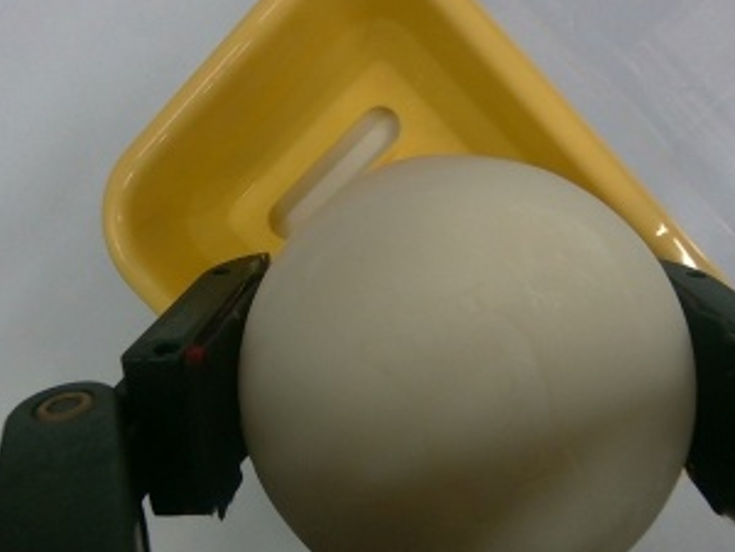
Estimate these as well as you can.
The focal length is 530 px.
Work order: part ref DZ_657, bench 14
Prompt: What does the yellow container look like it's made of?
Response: It looks like it's made of glossy plastic.

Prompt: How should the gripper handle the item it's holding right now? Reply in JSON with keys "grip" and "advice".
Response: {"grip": "gentle, from opposite sides", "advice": "keep the jaws centred so the smooth round surface doesn't slip, and lower it before releasing so it doesn't roll away"}

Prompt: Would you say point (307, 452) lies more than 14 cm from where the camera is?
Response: no

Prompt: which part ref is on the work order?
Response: The part ref on the work order is DZ_657.

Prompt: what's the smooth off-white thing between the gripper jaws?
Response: A ball

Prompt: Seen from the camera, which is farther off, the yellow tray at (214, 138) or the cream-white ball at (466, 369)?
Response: the yellow tray

